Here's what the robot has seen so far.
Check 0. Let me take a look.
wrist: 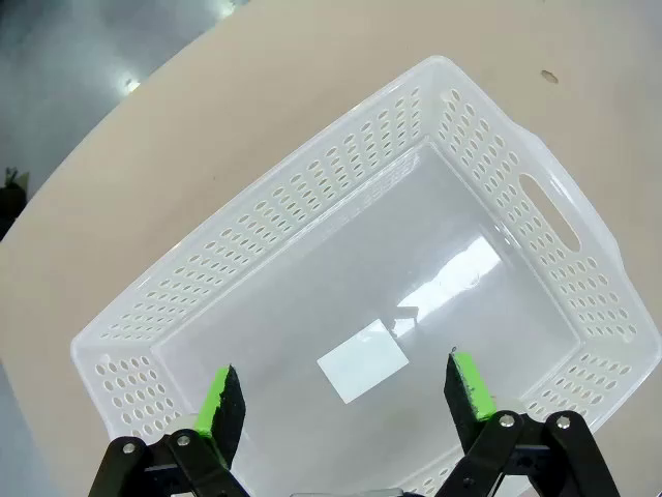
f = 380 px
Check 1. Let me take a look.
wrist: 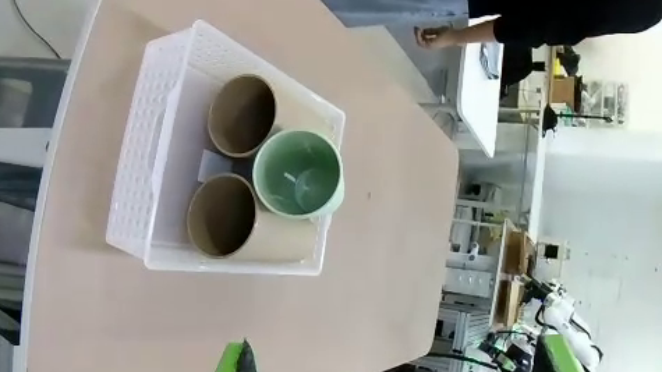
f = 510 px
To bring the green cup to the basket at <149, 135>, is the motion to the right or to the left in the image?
left
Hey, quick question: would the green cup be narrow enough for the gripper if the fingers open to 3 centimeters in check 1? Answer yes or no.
No
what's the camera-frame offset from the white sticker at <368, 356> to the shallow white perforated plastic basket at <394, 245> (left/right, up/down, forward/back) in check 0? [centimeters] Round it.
2 right, then 7 up, then 1 forward
